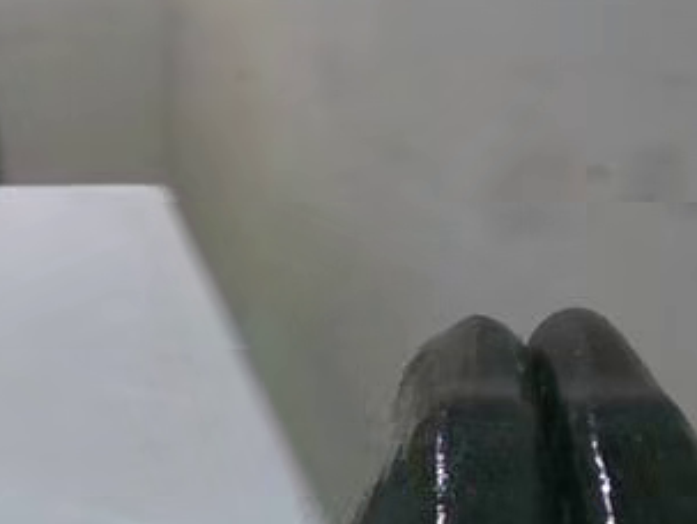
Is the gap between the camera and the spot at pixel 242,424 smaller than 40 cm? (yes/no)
No
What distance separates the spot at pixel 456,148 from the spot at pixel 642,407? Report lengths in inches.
Roughly 18.1 in in a straight line.
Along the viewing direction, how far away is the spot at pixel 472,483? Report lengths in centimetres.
I'd say 6.5 cm.
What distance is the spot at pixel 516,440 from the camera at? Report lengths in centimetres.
6.9 cm.
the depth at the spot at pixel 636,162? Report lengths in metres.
0.358 m.
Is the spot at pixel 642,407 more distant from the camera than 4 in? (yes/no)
No
